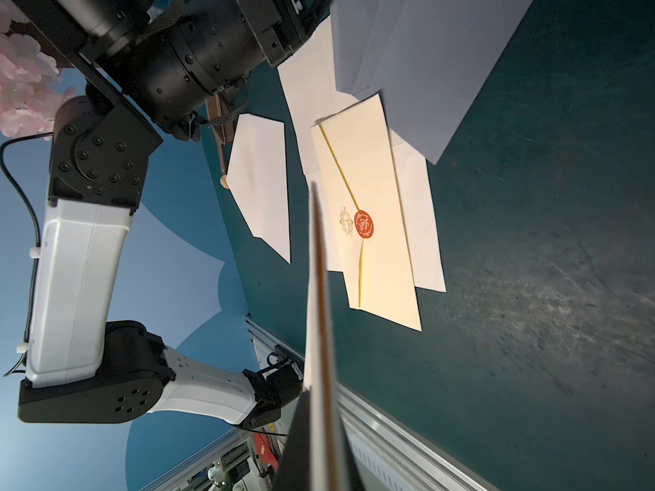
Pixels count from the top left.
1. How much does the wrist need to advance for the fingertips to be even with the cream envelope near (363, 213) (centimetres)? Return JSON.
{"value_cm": 23.6}
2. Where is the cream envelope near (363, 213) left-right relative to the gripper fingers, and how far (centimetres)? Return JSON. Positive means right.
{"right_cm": 5.5}
